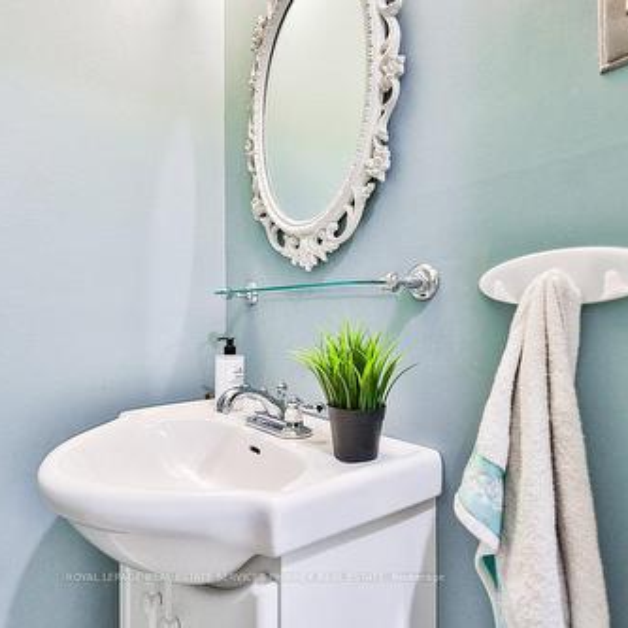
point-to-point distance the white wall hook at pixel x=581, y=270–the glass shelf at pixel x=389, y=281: 29.2 centimeters
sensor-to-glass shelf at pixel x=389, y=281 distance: 92.0 centimeters
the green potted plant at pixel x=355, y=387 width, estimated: 12.8 centimeters
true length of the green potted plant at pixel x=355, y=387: 19.8 centimeters
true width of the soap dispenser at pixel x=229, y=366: 6.0 centimeters
